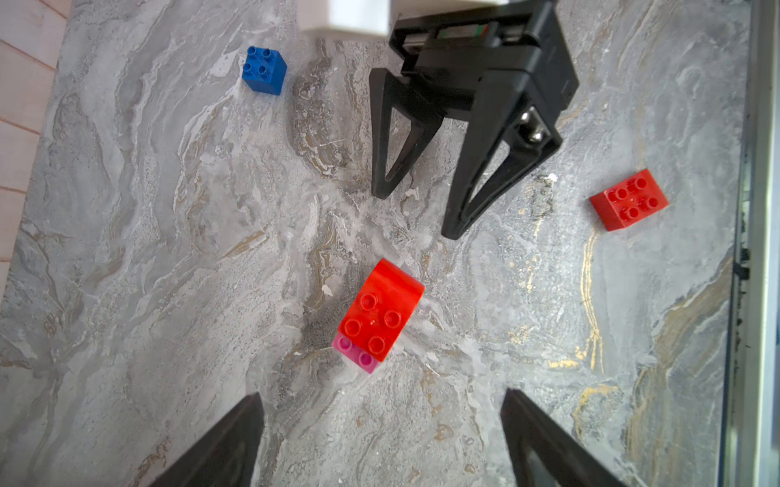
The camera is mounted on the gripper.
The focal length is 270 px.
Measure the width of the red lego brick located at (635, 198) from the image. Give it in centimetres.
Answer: About 3.1cm
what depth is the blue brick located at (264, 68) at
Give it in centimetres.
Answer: About 26.5cm
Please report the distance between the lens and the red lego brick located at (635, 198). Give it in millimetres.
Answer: About 216mm
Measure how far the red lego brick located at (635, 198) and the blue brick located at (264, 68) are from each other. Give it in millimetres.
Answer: About 343mm
